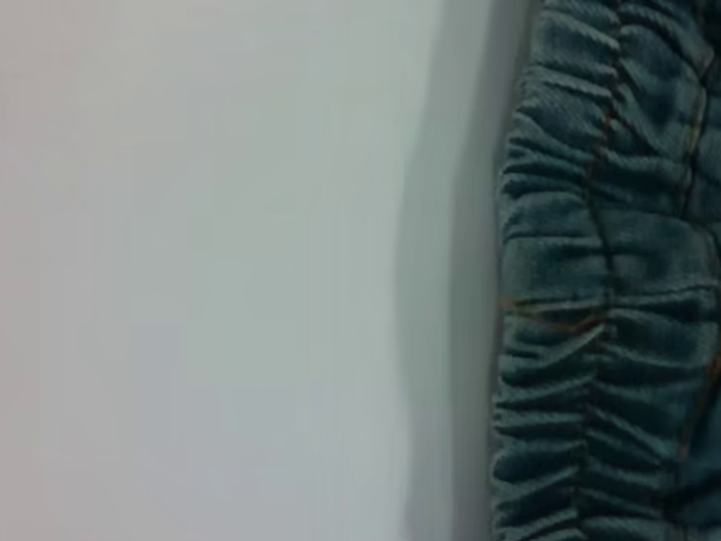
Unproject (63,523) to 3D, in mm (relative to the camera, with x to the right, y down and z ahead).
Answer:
(-48, 41, 169)

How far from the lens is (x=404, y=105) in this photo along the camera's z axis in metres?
0.207

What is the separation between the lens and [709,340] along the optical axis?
0.219 metres

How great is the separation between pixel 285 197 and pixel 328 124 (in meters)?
0.017

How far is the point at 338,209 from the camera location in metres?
0.198

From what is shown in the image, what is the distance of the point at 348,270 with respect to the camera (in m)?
0.197

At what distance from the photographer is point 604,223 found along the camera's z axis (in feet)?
0.711

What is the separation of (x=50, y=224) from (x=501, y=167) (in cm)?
9.1

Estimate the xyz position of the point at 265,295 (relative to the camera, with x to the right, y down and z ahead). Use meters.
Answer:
(-0.017, 0.005, 0.189)

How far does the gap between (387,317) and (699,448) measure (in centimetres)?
7.5

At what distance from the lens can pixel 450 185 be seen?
0.687 ft

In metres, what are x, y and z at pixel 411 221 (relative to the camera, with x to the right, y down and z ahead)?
(0.010, -0.010, 0.205)

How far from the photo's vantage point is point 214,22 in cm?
19.2

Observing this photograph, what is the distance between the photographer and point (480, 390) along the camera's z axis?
0.207 meters

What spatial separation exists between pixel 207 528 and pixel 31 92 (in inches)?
3.13

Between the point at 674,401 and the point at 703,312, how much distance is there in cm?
2.0

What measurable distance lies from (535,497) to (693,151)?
8.4cm

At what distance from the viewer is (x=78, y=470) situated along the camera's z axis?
0.171 metres
